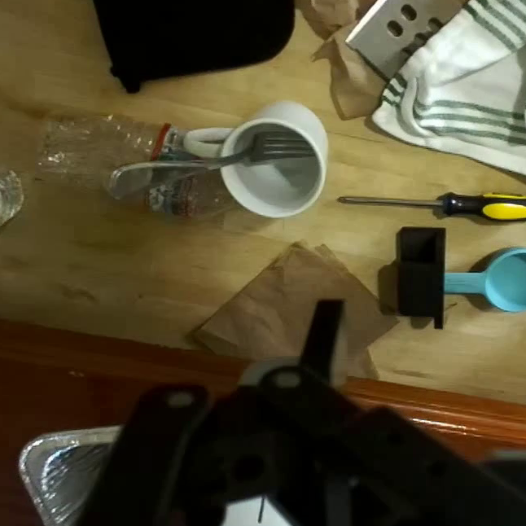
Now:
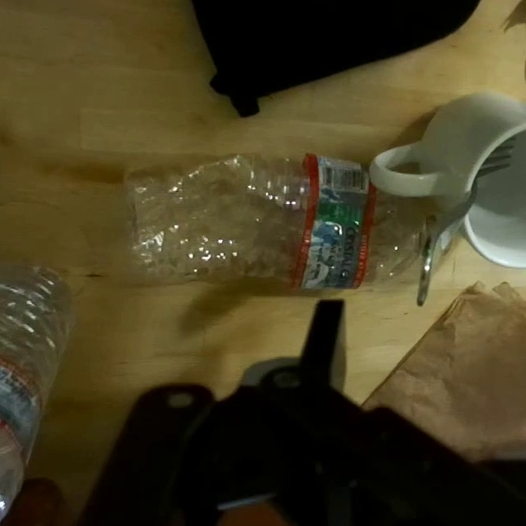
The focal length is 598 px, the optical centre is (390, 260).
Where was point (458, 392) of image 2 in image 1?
[288, 321]
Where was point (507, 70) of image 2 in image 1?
[316, 89]
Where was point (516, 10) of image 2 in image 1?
[320, 49]
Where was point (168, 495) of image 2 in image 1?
on the gripper
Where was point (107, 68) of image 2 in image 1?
[51, 52]
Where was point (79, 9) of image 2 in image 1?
[36, 15]
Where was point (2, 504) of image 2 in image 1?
out of view
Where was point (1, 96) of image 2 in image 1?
out of view
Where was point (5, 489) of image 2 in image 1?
out of view
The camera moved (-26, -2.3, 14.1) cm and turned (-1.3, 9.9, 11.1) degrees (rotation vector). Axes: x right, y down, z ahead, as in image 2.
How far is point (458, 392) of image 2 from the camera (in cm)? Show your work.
In image 1: (288, 321)
Lens distortion: small
Corrected for the turn = (288, 321) rotated by (1.3, -9.9, -11.1) degrees = (192, 339)
Disparity in x = 192 − 458 = -266 px
Pixels from centre = 192 − 390 = -198 px
Depth = (focal length × move right − pixels from centre × move ahead) ÷ disparity = (598 × (-26) − (-198) × 14.1) ÷ (-266) = (-15548 − (-2791.8)) ÷ (-266) = -12756.2 ÷ (-266) = 48.0 cm
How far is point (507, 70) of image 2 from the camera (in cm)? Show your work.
In image 1: (316, 89)
Lens distortion: small
Corrected for the turn = (316, 89) rotated by (1.3, -9.9, -11.1) degrees = (172, 95)
Disparity in x = 172 − 507 = -335 px
Pixels from centre = 172 − 390 = -218 px
Depth = (focal length × move right − pixels from centre × move ahead) ÷ disparity = (598 × (-26) − (-218) × 14.1) ÷ (-335) = (-15548 − (-3073.8)) ÷ (-335) = -12474.2 ÷ (-335) = 37.2 cm
